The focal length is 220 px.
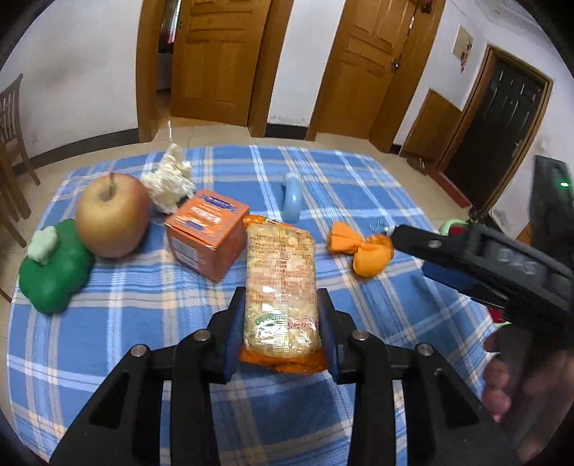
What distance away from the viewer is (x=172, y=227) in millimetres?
133

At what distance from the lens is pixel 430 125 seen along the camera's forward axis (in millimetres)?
1810

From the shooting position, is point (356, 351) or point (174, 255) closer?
point (356, 351)

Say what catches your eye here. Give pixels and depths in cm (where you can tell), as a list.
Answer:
- round smooth apple [113,215]: 12.1 cm
- orange cardboard box [208,238]: 13.2 cm
- lumpy green plush [54,265]
- counter [144,323]: 12.4 cm
- crumpled white tissue wad [169,183]: 16.4 cm

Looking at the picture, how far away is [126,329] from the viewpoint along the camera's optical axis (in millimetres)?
116

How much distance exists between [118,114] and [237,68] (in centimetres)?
97.1

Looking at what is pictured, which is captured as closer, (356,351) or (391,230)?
(356,351)

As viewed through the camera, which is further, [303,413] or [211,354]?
[303,413]

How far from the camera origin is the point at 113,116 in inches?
41.41

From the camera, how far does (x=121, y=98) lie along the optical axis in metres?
0.977

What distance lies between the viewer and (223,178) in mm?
248

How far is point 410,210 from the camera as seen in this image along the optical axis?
0.295 metres

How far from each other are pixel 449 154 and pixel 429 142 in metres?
0.411

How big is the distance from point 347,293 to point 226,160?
221mm

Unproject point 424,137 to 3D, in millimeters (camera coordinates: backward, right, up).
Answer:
(-1931, 1587, 1127)

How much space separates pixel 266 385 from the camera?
117mm

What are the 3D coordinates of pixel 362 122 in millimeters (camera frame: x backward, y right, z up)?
(-1983, 813, 1193)

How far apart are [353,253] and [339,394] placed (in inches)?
5.15
